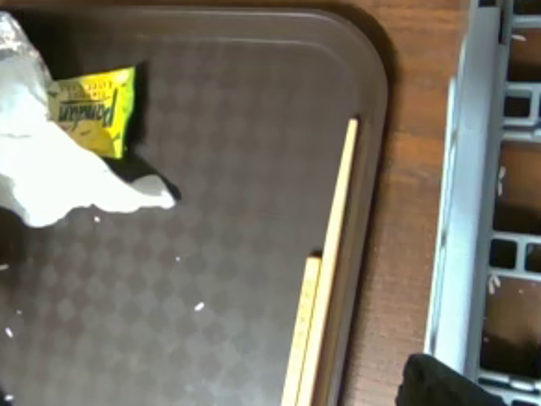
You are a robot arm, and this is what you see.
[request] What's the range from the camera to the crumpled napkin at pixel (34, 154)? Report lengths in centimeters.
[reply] That's 33.5 centimeters.
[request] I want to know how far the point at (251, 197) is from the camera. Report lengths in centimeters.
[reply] I'd estimate 32.9 centimeters.
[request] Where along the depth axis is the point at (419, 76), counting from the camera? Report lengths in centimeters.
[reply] Roughly 31.4 centimeters from the viewpoint.
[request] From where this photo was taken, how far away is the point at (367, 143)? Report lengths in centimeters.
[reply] The camera is 31.3 centimeters from the point at (367, 143).
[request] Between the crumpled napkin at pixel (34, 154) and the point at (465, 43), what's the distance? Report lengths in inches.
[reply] Straight line: 9.4 inches.
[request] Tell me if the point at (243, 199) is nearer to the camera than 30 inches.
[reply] yes
